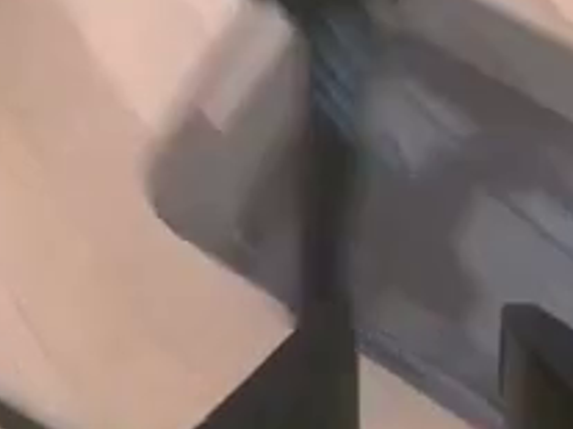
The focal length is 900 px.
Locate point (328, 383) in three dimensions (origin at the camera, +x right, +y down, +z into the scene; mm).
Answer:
(4, 15, 81)

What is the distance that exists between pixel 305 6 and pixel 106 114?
0.319 metres

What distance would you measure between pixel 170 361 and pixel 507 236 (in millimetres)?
154

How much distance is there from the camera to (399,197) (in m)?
0.388

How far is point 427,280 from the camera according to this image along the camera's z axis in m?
0.378

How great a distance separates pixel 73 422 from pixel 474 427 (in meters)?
0.171

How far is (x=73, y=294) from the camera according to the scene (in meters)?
0.410

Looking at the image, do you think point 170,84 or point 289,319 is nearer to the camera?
point 289,319

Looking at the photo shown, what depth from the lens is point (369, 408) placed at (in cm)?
37.1

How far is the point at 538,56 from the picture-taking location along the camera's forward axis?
0.350 m

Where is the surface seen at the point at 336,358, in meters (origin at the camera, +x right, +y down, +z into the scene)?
(0.005, 0.014, 0.087)

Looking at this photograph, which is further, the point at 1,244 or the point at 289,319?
the point at 1,244

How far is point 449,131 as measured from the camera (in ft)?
1.279

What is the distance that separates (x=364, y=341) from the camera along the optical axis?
14.85 inches

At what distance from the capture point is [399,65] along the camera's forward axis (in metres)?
0.400

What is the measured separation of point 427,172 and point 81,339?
169 mm

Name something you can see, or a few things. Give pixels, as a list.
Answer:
- black stick [319, 236]
